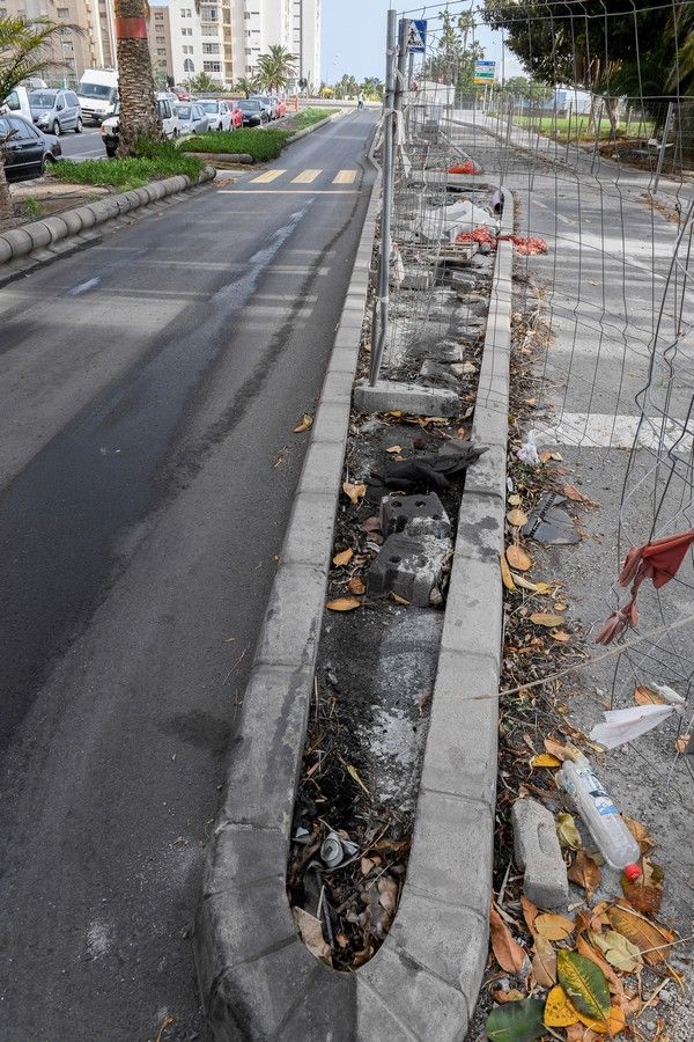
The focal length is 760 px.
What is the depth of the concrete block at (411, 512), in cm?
401.2
